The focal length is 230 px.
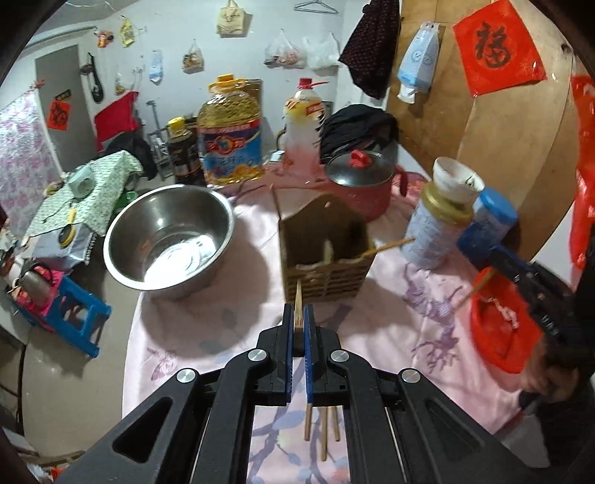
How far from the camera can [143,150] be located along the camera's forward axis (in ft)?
5.809

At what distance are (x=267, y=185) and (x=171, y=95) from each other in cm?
234.4

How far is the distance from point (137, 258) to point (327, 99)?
249.0 cm

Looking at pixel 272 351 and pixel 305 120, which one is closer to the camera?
pixel 272 351

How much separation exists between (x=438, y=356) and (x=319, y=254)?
311mm

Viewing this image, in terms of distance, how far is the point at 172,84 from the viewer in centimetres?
169.1

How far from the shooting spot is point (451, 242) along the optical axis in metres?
0.418

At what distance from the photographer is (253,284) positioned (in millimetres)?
447

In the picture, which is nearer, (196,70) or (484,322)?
(484,322)

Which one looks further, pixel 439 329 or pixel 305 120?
pixel 305 120

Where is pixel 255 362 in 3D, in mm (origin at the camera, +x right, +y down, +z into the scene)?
(-16, 39, 76)

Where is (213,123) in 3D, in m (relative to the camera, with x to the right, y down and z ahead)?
(-0.204, -0.309, 0.458)

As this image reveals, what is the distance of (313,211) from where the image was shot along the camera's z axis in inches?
13.12

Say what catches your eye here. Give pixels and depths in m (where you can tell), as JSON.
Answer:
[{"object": "wooden slatted utensil holder", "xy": [327, 256], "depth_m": 0.341}, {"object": "red basket", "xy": [502, 324]}, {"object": "red pot", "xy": [359, 189], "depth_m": 0.467}, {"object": "blue-lidded jar", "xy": [487, 230], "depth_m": 0.424}, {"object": "chopstick", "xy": [298, 300]}, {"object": "steel bowl", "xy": [167, 238], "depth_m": 0.483}]

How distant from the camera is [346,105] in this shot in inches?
72.61

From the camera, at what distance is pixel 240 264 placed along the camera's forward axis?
0.474 m

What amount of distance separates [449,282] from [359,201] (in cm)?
29.1

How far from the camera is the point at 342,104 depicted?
6.278 ft
